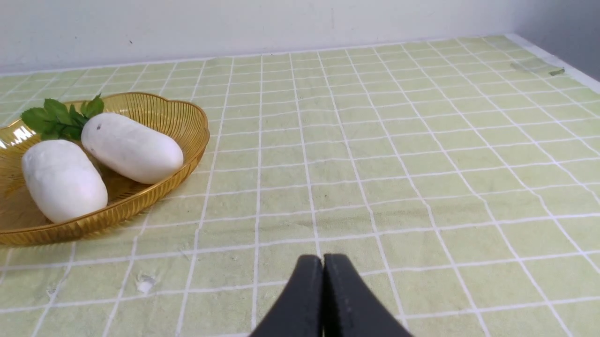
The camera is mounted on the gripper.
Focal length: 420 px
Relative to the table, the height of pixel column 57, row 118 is 48 mm.
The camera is 233 mm above the table.
